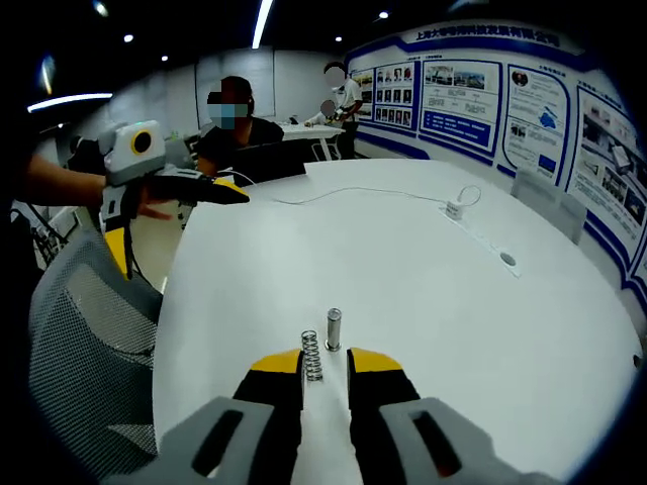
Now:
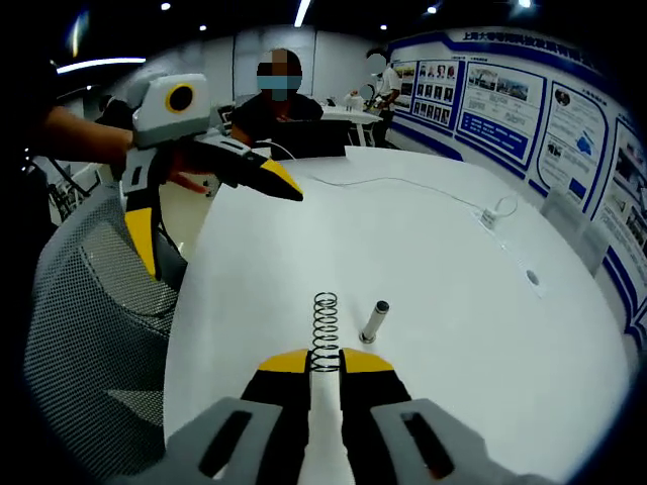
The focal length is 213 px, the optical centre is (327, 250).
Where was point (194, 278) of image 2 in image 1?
[172, 305]
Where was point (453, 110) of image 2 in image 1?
[413, 111]
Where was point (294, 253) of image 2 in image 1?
[259, 273]
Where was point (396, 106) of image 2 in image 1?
[359, 116]
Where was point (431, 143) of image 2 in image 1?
[396, 147]
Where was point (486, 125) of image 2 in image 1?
[448, 120]
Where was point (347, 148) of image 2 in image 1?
[307, 165]
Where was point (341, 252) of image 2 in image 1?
[302, 266]
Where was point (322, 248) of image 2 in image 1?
[285, 265]
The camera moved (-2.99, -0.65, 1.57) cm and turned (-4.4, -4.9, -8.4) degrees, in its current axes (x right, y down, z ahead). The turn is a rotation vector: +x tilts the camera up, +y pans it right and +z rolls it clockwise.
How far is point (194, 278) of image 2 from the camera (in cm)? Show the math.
Match in image 1: (172, 305)
Lens distortion: too large to triangulate
Estimated depth: about 23.7 cm
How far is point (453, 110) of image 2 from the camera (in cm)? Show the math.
Match in image 1: (413, 111)
Lens distortion: too large to triangulate
Estimated depth: about 202.4 cm
